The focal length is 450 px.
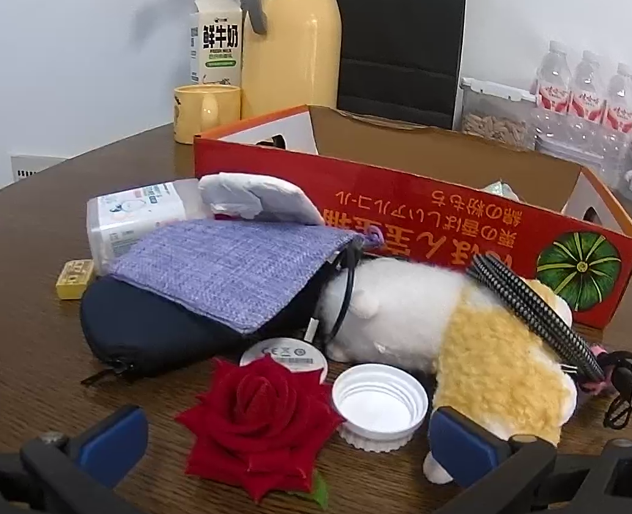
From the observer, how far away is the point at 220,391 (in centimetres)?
16.0

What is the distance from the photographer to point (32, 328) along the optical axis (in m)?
0.228

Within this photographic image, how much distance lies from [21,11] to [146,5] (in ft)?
1.594

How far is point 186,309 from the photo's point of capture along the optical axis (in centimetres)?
20.5

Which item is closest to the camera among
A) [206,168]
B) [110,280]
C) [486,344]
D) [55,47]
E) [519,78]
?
[486,344]

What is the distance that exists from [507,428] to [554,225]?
0.166 metres

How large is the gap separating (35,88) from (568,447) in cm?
138.9

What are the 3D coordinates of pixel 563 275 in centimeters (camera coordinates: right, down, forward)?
(16.3, 0.8, 26.8)

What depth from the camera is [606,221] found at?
1.040ft

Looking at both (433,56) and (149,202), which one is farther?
(433,56)

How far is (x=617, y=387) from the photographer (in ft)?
0.556

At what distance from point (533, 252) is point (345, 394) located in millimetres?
169

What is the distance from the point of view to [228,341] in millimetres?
216

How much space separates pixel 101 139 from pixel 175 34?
35.0 cm

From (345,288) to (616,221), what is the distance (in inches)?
9.42

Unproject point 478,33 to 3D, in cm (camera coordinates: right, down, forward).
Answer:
(28.7, -39.7, 69.4)

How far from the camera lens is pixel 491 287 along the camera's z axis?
7.42 inches

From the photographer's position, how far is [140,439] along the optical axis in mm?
114

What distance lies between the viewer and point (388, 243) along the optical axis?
31.5cm

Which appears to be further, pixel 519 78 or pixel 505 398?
pixel 519 78

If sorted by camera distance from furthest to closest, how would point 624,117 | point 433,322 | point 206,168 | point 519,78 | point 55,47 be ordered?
point 55,47 > point 519,78 > point 624,117 > point 206,168 > point 433,322

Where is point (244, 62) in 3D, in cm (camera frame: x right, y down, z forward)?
(-9.8, -28.2, 60.8)

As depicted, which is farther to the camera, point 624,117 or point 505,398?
point 624,117
